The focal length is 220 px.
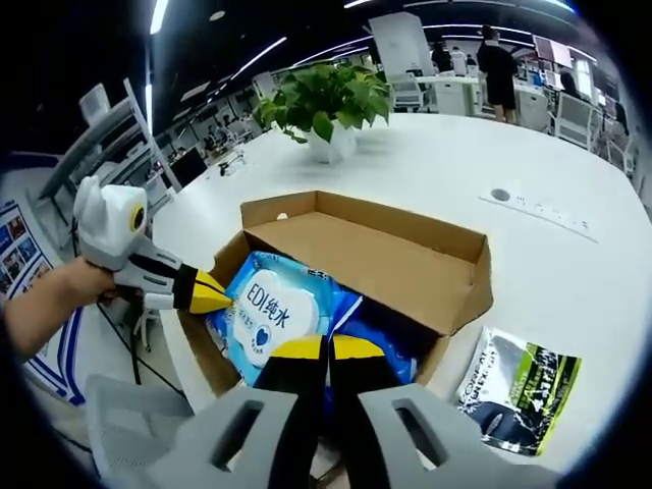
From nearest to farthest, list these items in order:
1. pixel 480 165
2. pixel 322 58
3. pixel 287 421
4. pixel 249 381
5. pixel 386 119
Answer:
pixel 287 421
pixel 249 381
pixel 480 165
pixel 386 119
pixel 322 58

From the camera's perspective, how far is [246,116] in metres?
5.23

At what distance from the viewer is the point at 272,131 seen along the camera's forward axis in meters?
1.50

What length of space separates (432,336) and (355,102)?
532 millimetres

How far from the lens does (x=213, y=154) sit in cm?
487.2

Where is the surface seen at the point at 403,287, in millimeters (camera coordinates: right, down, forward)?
(68, 41, 178)

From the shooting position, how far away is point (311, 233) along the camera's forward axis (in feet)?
0.97

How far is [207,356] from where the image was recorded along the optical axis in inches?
7.45

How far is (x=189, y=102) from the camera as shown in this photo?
14.301ft

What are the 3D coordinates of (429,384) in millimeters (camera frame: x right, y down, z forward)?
(103, 144, 161)

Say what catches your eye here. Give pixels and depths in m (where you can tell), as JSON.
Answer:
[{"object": "green-black packet", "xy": [520, 389]}, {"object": "open shoe box", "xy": [408, 267], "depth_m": 0.215}]

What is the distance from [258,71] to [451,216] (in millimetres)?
7026

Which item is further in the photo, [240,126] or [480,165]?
[240,126]

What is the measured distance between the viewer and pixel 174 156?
4.87 metres

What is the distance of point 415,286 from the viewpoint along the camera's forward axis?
17.9cm

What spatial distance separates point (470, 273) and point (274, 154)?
3.007 ft

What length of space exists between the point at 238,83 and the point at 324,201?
23.220ft

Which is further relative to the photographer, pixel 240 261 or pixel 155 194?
pixel 155 194
